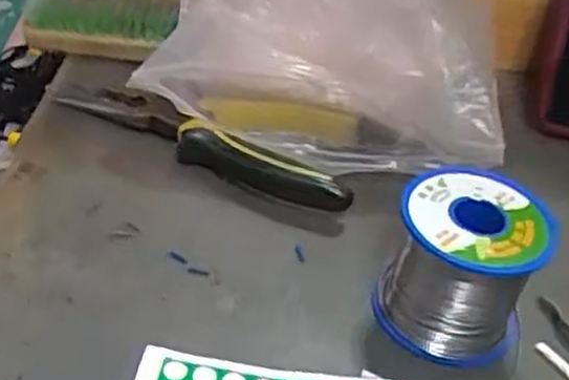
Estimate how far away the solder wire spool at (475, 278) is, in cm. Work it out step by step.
Edges: (503, 176), (416, 353)
Real size ≈ 9.1 cm
Size in pixels = √((503 - 416)² + (353 - 176)²) = 197 px
Focal length ≈ 790 px
Distance from the camera = focal length × real size / size in pixels = 790 × 9.1 / 197 = 36.5 cm
